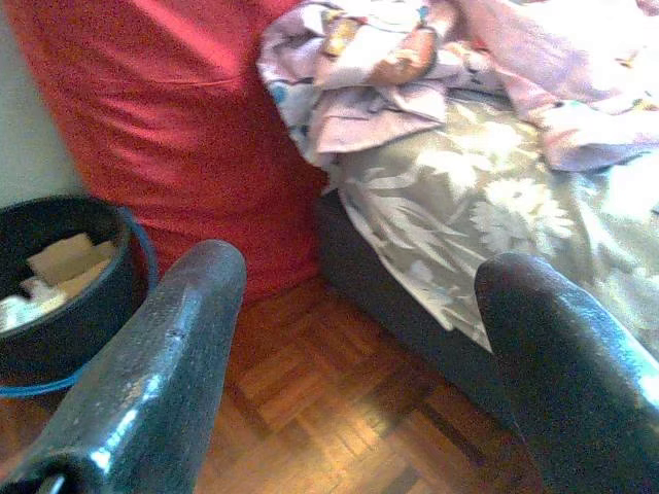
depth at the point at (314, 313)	0.880 meters
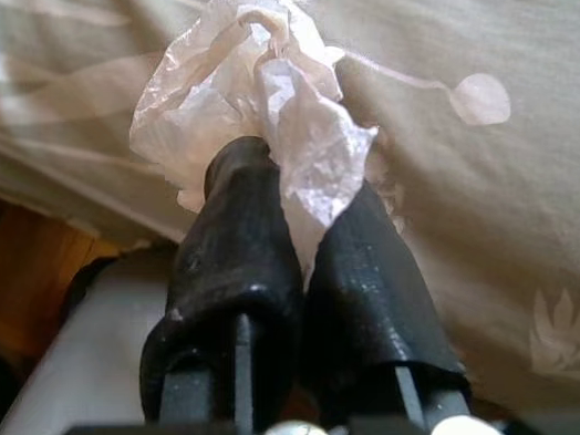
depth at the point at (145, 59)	0.168 meters
